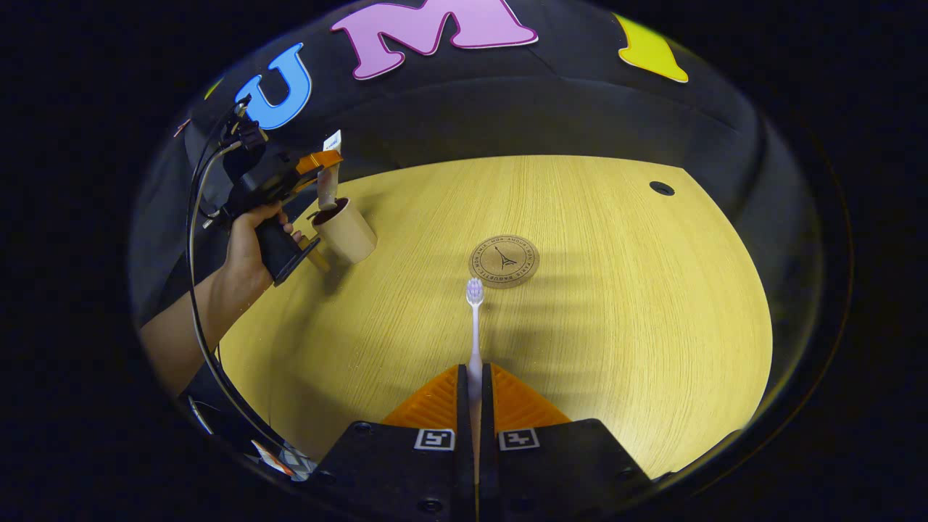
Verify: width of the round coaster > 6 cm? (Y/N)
Y

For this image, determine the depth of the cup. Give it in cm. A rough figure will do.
30 cm

